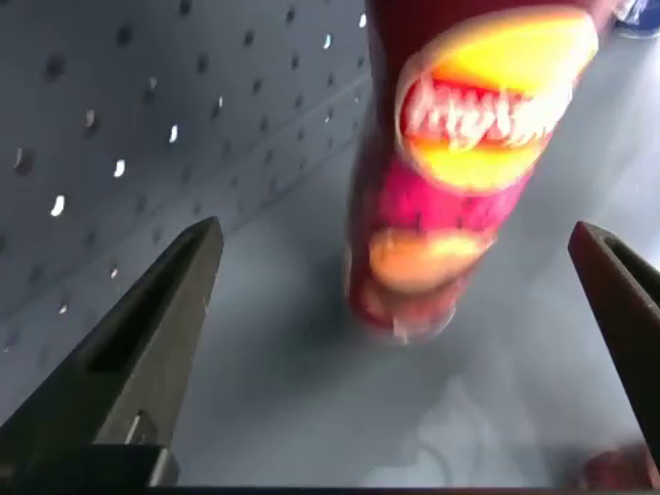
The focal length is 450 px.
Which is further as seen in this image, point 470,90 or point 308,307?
point 308,307

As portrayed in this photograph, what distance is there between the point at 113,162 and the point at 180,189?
40 mm

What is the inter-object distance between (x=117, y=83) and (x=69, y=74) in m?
0.018

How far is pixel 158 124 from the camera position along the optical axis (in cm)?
21.6

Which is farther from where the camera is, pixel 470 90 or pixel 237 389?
pixel 237 389

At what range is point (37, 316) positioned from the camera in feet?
0.741

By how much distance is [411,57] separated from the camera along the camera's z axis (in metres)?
0.100

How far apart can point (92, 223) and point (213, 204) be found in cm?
6.5

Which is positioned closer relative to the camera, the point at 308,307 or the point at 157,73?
the point at 157,73

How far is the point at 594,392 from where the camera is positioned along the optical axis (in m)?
0.222

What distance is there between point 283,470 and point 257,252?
125 millimetres

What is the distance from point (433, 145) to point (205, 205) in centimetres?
17.5

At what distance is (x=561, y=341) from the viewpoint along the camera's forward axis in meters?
0.237

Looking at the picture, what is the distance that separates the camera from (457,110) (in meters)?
0.106

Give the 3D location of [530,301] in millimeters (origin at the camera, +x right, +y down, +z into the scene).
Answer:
(117, 31, 250)

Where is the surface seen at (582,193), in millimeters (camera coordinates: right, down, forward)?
(172, -37, 291)

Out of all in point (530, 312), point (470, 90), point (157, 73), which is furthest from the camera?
point (530, 312)

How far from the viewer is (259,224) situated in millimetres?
291

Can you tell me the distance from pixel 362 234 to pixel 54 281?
5.99 inches

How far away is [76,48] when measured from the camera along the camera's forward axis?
17.4 cm

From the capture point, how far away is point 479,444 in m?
0.216

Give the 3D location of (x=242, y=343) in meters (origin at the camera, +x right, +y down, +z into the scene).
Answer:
(-0.046, 0.053, 0.252)

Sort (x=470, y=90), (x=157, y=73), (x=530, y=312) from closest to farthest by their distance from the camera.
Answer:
(x=470, y=90) → (x=157, y=73) → (x=530, y=312)
